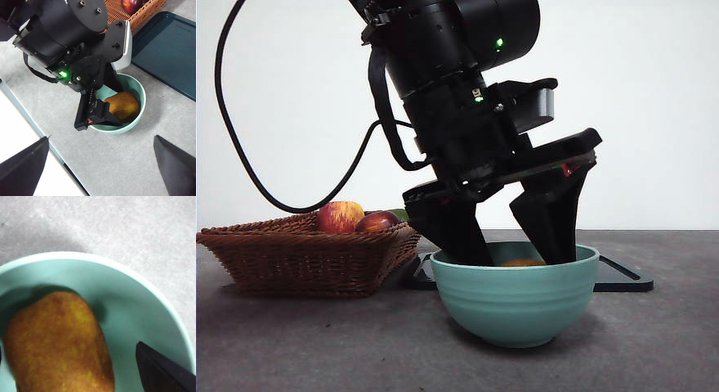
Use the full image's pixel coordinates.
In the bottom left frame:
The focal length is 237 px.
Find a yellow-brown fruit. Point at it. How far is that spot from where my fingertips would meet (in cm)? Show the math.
Where the fingertips would meet: at (71, 349), depth ≈ 12.3 cm
Yellow-brown fruit: at (59, 355), depth ≈ 11.1 cm
Ahead = object depth − fingertip depth = 11.1 − 12.3 = -1.2 cm
Right of the fingertips ≈ -0.6 cm
Down from the fingertips ≈ 0.0 cm
Straight-line distance = √(ahead² + right² + down²) = √((-1.2)² + (-0.6)² + 0.0²) = 1.3 cm
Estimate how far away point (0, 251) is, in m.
0.156
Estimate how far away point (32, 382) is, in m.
0.112
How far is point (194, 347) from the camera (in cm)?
17.6
